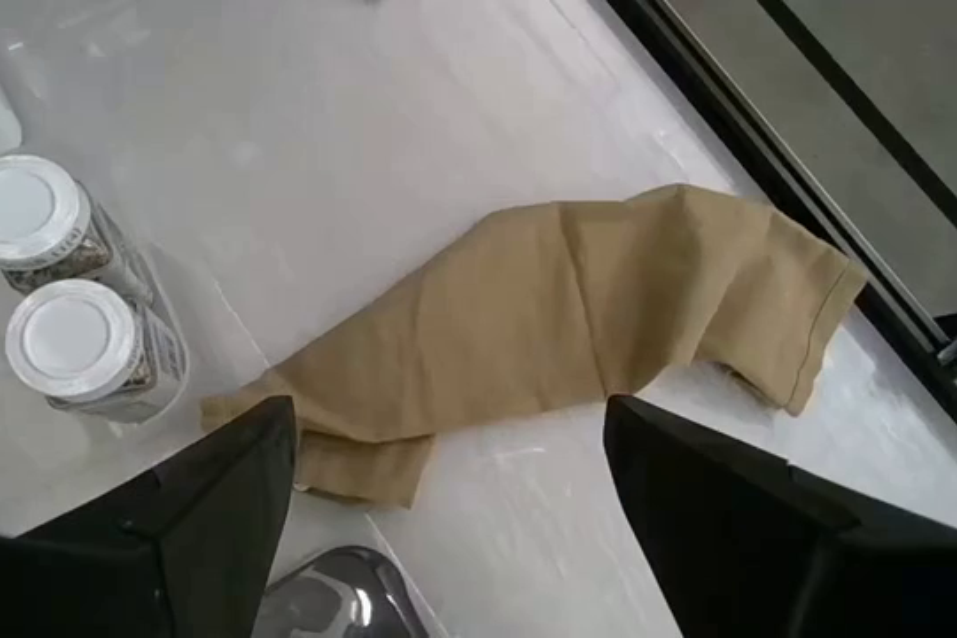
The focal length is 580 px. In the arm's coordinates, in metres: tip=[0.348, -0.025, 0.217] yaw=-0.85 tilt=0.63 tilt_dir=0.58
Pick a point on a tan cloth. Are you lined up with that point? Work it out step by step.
Tan cloth: at (569, 328)
Going straight down, the gripper lands at: (381, 455)
Gap right in the image ≈ 0.114 m
Gap up in the image ≈ 0.075 m
Image right, in the arm's axes = (cos(yaw), sin(yaw)) = (cos(-0.85), sin(-0.85)) = (0.660, -0.751)
Image up, in the arm's axes = (-sin(yaw), cos(yaw)) = (0.751, 0.660)
Move = gap right × image right + gap up × image up = 0.114 × (0.660, -0.751) + 0.075 × (0.751, 0.660) = (0.132, -0.036) m
New position = tip + move = (0.348, -0.025) + (0.132, -0.036) = (0.480, -0.061) m
Length of the move = √(0.132² + (-0.036)²) = 0.137 m
Lined up (within 0.02 m)? 0.137 ≥ 0.02, so no
